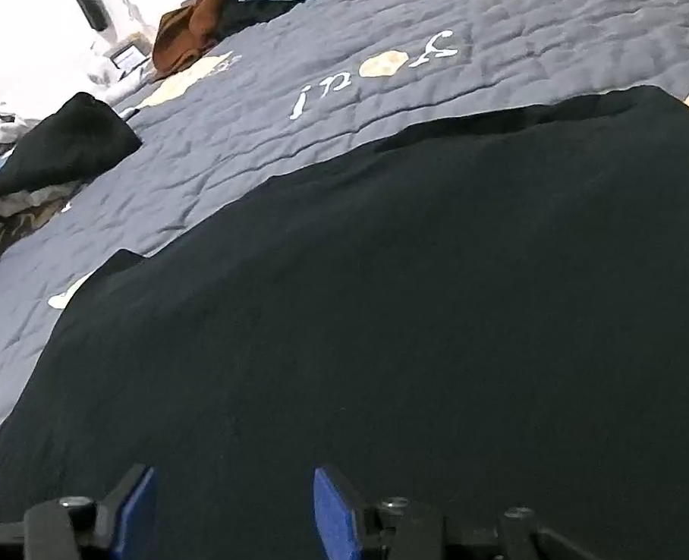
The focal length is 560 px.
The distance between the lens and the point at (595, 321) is 21.6 centimetres.
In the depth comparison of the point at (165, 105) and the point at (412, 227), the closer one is the point at (412, 227).
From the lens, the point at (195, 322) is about 33.4 centimetres away.
